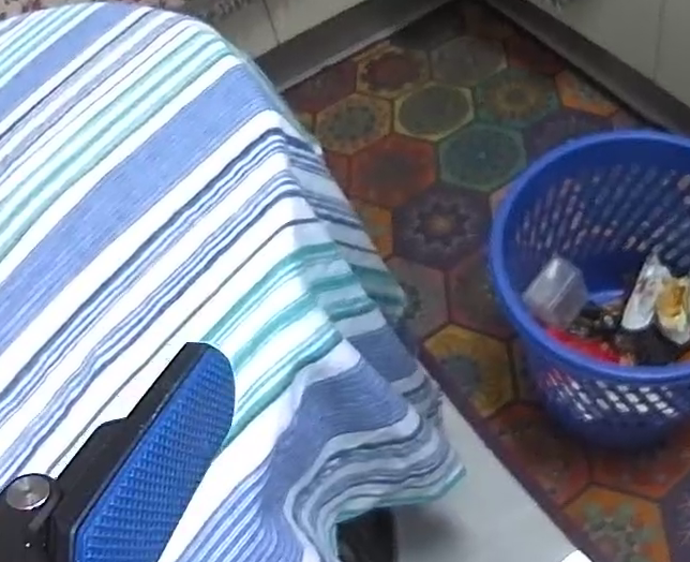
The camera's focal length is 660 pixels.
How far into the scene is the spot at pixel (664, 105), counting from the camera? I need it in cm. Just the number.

80.7

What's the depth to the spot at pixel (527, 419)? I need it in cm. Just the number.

69.0

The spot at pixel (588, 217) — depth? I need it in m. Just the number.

0.636

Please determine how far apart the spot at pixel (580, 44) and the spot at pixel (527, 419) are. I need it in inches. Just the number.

23.3

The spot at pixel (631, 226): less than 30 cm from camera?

no

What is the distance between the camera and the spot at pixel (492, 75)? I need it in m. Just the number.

0.998

